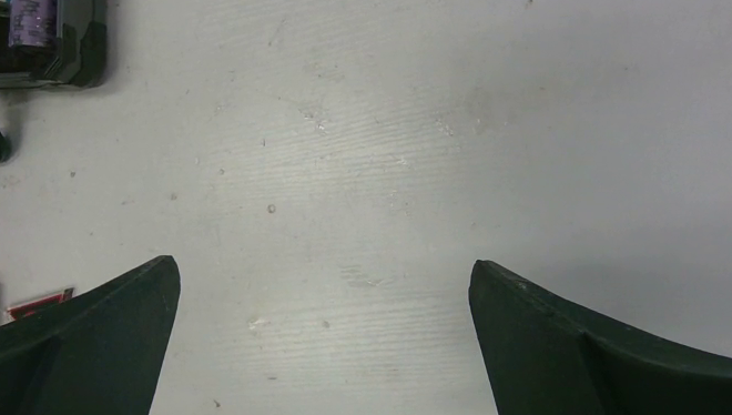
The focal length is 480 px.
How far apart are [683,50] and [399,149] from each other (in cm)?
16.7

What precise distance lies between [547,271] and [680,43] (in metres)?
0.147

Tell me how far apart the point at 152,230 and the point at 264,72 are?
14.3 centimetres

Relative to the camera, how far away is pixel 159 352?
0.429 feet

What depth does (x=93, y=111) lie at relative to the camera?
14.12 inches

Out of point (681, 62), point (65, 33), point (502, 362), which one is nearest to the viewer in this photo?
point (502, 362)

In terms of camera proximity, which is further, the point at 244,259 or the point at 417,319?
the point at 244,259

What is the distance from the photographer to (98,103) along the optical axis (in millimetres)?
358

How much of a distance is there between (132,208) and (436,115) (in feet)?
0.764

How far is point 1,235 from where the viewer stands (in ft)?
1.245

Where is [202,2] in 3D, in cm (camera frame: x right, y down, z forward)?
(-11.8, -14.7, 33.8)

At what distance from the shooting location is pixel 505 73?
0.977 feet

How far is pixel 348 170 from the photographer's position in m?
0.318

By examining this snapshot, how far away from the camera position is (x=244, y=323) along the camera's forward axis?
1.100ft

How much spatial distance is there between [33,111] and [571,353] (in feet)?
1.409

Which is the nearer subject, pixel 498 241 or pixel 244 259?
pixel 498 241

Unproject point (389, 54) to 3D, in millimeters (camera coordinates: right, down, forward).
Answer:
(15, -98, 312)

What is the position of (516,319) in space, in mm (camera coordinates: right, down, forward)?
(35, 26, 116)

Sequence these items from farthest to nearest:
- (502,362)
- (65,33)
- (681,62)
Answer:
(65,33) → (681,62) → (502,362)

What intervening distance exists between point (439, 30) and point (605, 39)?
0.095 m

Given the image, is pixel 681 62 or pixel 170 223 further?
pixel 170 223

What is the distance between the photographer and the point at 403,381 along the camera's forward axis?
0.313 metres

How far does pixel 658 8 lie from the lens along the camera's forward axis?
0.921 feet
